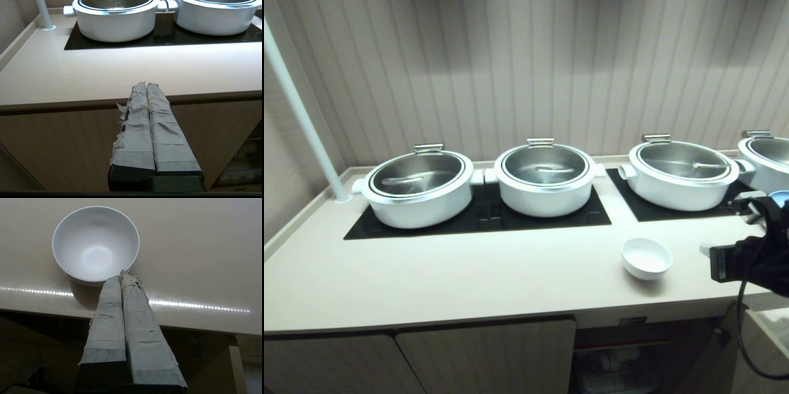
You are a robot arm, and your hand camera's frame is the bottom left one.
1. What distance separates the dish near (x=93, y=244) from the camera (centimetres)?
It's about 32 cm away.
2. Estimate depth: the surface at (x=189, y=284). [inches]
Maybe 13 in.
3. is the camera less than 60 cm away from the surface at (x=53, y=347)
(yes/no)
No
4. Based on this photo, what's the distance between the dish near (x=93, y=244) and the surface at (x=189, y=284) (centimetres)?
16 cm
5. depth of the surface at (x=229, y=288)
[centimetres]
The camera is 34 cm from the surface at (x=229, y=288).
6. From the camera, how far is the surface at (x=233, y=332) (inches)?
13 in or so.
